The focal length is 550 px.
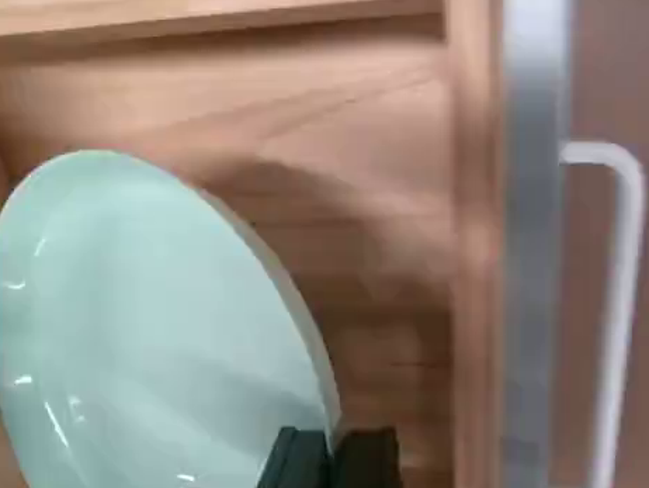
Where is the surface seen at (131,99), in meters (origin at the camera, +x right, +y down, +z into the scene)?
(-0.104, -0.078, 0.312)

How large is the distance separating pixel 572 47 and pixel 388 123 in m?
0.206

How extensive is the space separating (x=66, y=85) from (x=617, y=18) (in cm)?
36.1

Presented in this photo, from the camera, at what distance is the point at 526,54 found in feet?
0.451

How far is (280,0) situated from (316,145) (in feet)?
0.344

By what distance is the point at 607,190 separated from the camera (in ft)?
1.359

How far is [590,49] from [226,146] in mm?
274

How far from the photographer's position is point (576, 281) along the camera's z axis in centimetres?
44.4

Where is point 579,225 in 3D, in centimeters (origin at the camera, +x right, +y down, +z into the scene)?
(20.8, -1.5, 42.9)

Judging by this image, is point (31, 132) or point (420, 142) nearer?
point (420, 142)

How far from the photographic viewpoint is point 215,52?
0.291 meters

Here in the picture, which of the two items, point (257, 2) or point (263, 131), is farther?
point (263, 131)

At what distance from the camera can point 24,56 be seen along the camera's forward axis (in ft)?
1.049

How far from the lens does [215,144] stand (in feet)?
1.010

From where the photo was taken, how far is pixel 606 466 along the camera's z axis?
0.718ft

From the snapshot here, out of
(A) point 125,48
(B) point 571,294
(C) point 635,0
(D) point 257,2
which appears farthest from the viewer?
(B) point 571,294

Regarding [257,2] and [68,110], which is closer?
[257,2]

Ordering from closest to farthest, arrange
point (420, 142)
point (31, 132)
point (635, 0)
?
1. point (420, 142)
2. point (31, 132)
3. point (635, 0)

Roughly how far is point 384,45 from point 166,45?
0.376 feet

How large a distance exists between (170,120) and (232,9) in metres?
0.124

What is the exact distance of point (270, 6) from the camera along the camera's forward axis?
7.68 inches

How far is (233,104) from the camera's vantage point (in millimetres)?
298

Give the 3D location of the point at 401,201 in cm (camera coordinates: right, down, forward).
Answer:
(4.1, -2.2, 28.9)
